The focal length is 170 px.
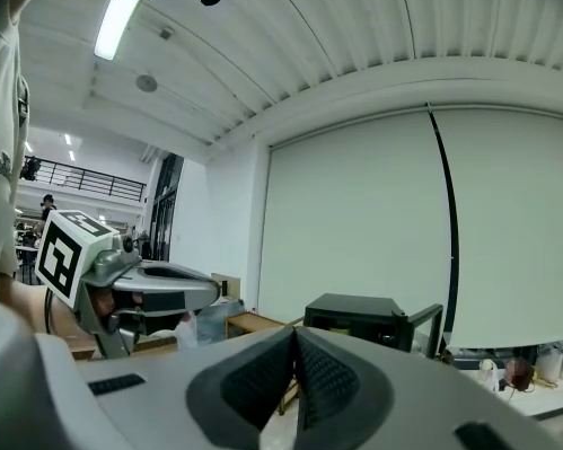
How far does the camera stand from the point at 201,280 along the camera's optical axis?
0.179 m

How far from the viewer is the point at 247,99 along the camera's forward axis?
1882 mm

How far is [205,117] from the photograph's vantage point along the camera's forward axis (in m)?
2.178

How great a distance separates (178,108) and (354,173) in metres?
2.363

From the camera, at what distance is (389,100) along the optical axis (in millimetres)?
1259

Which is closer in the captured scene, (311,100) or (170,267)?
(170,267)

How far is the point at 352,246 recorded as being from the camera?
1.381m

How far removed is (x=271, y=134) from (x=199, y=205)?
165.4 cm

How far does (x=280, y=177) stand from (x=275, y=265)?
40.89 inches

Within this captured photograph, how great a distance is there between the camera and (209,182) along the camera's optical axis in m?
2.709

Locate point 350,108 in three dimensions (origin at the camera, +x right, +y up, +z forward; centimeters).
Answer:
(65.9, 117.7, 147.6)

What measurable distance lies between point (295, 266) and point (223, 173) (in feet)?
5.737

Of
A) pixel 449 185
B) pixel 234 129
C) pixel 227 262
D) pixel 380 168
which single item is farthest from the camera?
pixel 234 129

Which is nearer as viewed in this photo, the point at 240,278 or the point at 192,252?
the point at 240,278

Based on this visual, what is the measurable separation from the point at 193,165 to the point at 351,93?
10.374 ft

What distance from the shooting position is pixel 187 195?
10.448 ft

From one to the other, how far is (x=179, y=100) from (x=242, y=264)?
222.1cm

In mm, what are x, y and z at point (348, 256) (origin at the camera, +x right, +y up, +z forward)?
(575, -267, 1387)

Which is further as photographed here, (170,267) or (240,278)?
(240,278)

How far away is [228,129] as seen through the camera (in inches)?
95.00

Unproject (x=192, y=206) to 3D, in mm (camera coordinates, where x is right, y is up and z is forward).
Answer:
(-1617, 349, 2954)

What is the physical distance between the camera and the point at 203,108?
1.993m

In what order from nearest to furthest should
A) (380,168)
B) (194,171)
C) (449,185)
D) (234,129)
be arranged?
(449,185) → (380,168) → (234,129) → (194,171)
